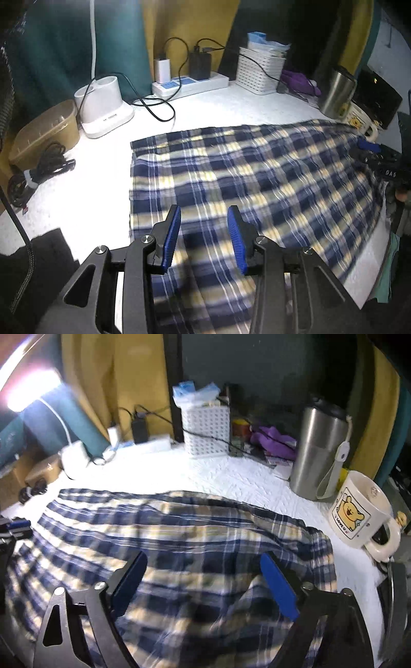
Check whether the distance from the camera to the steel tumbler seen at (316, 449) is below 4 inches. no
Which has the lower depth value, point (323, 414) or point (105, 455)? That's point (323, 414).
Looking at this photo, what's the depth of point (165, 542)? (in inches) I'd say 5.7 inches.
How far off is point (234, 618) from whoever took this picture? (in inches) The depth is 3.9 inches.
I'm trying to figure out if point (234, 581) or point (331, 488) is closer to the camera. Which? Point (234, 581) is nearer.
Check whether the distance from the camera to point (130, 442) is below 29 inches. yes
